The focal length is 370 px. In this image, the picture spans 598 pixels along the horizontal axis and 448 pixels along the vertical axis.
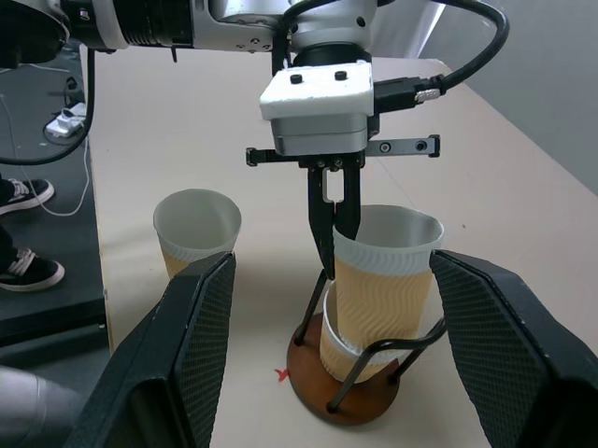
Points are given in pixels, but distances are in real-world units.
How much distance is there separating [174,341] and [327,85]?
125mm

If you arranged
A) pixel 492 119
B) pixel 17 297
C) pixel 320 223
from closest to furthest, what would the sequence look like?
pixel 320 223, pixel 492 119, pixel 17 297

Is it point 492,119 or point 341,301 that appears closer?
point 341,301

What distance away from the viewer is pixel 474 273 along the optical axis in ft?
0.27

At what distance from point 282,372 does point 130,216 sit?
23.5cm

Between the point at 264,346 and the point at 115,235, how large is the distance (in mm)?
195

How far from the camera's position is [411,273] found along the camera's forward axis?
0.21m

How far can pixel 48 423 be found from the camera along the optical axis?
0.46 m

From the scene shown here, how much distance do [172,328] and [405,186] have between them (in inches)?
20.58

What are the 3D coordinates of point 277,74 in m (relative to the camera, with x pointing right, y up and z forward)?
(-0.007, 0.069, 0.169)

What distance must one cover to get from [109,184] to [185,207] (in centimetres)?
15.8

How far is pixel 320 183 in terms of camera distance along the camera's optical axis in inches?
9.30

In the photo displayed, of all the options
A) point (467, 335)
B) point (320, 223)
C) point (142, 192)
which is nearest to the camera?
point (467, 335)

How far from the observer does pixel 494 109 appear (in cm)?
81.5

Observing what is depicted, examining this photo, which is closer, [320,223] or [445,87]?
[445,87]

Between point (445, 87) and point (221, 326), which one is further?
point (445, 87)

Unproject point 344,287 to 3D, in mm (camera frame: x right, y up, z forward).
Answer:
(33, -41, 239)

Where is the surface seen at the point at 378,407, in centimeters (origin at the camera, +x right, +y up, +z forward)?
(7.3, -15.8, 31.5)

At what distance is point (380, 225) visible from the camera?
0.27 meters

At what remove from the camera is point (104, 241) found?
37.7 cm

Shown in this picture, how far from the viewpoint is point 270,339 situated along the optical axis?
346 millimetres

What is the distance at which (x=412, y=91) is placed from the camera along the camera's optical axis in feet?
0.61
